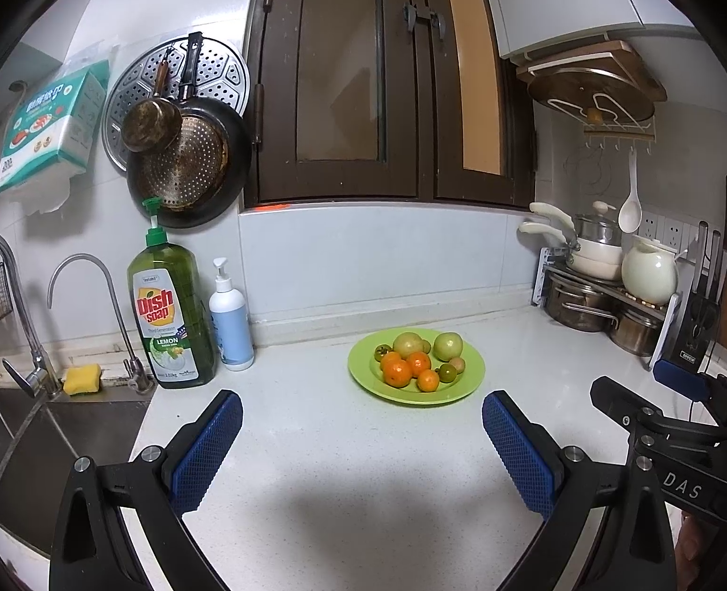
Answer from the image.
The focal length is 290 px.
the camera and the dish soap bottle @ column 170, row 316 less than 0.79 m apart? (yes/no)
yes
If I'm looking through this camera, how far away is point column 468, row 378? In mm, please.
Point column 468, row 378 sits about 408 mm away.
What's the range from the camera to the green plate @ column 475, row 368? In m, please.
Roughly 0.428 m.
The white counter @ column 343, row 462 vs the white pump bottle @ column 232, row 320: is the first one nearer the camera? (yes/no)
yes
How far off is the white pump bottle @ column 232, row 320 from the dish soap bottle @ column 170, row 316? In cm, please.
Best guess: 9.9 cm.
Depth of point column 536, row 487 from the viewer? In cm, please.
6.0 cm, roughly.
